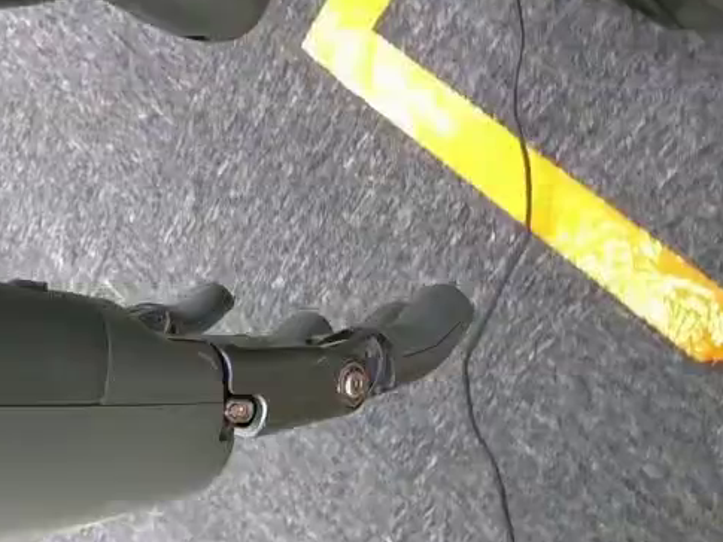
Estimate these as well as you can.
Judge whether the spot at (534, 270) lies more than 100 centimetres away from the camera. No
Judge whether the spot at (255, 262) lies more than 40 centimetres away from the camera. Yes
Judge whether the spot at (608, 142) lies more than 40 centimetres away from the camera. Yes
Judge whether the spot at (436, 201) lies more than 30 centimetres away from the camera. Yes
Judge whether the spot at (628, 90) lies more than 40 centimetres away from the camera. Yes
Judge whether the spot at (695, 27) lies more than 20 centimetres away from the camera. Yes
